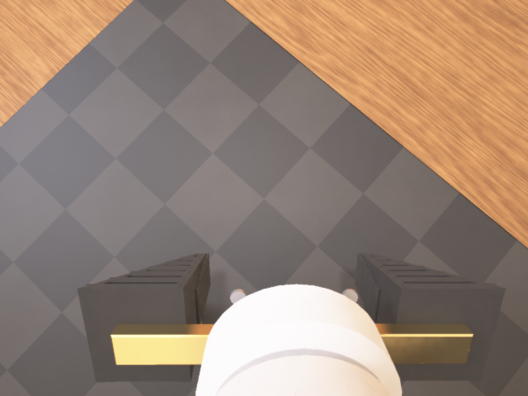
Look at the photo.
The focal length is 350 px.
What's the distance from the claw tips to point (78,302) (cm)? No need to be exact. 13 cm
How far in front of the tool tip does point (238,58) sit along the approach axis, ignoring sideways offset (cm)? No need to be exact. 11 cm
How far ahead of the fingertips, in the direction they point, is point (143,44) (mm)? 115 mm
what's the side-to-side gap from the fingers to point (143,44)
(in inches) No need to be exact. 4 in to the left
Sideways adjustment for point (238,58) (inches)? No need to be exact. 1 in to the left
